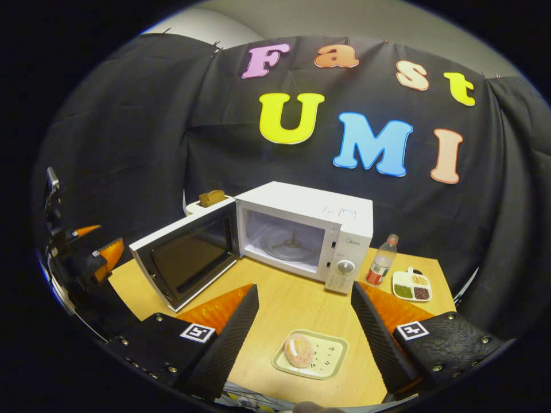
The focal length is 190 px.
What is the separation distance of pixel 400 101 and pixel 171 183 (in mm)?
1323

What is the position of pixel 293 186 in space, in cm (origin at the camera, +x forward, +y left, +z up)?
(78.9, -7.4, 10.0)

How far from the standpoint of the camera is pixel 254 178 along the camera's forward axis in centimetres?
96.8

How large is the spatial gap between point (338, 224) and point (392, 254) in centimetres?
21.1

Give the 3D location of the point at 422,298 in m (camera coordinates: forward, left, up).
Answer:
(0.383, -0.462, -0.346)

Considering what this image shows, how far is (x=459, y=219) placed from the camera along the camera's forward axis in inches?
22.45

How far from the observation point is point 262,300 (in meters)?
0.451

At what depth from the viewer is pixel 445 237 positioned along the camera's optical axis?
2.041 feet

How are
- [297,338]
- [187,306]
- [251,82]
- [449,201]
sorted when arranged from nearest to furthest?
[297,338]
[187,306]
[449,201]
[251,82]

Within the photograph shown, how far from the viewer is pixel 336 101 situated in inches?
28.23

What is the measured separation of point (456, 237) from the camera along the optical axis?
588 millimetres

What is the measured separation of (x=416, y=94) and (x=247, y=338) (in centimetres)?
126.1

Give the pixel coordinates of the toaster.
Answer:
[210,202]

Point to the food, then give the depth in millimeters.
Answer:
(298, 350), 274 millimeters

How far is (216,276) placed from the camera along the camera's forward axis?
50.9 cm

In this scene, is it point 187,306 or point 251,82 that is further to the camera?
point 251,82

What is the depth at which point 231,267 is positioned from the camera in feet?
1.884

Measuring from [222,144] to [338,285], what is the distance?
3.008ft

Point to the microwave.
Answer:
(302, 230)

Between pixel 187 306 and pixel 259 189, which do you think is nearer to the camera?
pixel 187 306
